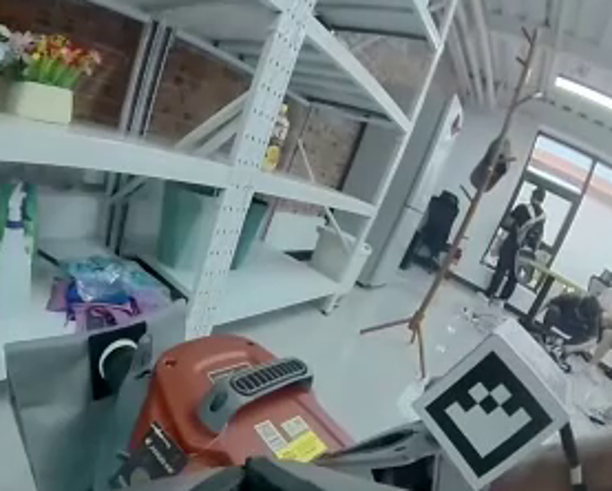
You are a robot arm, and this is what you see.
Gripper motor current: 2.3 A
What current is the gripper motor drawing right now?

The gripper motor is drawing 2.3 A.

Compute the depth of the point at x=361, y=390 in camera coordinates.

1.21 m

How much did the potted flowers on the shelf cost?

Can't tell from the photo.

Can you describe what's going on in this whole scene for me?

A red and grey machine sits in the foreground, next to a white block with a black-and-white square marker on it. Behind it are white metal shelves holding flowers, a bottle and some bins, with a wooden coat stand to the right. In the background, one person stands near the glass doors and another is crouched low.

How far away does the vacuum cleaner at x=224, y=399 sit from the point where this was shot?

0.26 m

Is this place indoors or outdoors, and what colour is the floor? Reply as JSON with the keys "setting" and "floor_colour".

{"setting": "indoors", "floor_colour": "white"}

